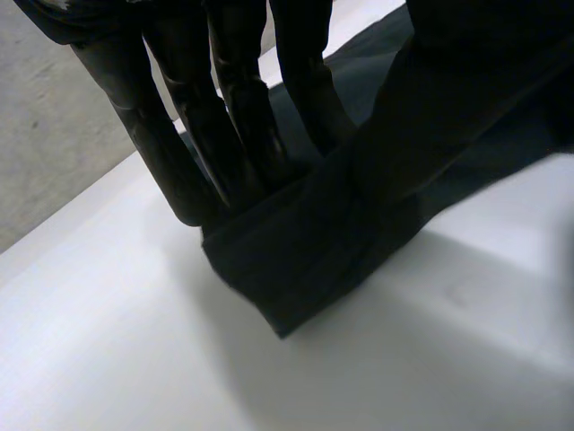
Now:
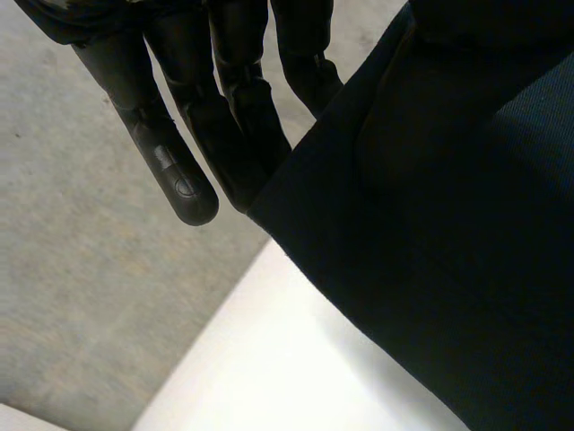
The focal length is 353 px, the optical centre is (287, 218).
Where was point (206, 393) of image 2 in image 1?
out of view
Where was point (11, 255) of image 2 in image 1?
out of view
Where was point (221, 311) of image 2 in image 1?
[40, 226]
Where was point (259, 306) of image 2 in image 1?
[87, 214]
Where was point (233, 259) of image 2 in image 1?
[71, 172]
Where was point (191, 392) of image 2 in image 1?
out of view
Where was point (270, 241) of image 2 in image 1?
[123, 162]
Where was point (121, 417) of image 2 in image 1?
out of view
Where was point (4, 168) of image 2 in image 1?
out of view
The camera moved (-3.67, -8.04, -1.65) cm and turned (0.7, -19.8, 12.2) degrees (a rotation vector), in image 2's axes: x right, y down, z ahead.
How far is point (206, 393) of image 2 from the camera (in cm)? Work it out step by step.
In image 1: out of view, so can't triangulate
Depth ≈ 41.3 cm
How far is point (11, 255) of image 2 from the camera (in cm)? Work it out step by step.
In image 1: out of view, so can't triangulate
Depth ≈ 48.8 cm
